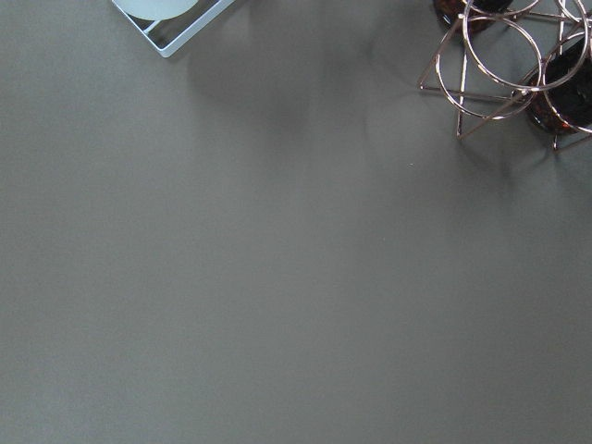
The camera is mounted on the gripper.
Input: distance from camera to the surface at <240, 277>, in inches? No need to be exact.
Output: That's 15 in.
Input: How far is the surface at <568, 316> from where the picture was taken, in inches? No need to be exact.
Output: About 15 in from the camera.
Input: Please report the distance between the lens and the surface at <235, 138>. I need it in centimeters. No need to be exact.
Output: Roughly 40 cm.
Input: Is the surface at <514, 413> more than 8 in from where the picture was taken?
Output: Yep.
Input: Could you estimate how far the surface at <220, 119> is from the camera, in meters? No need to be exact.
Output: It's roughly 0.40 m from the lens.
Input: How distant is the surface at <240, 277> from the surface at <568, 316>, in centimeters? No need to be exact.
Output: Roughly 30 cm.
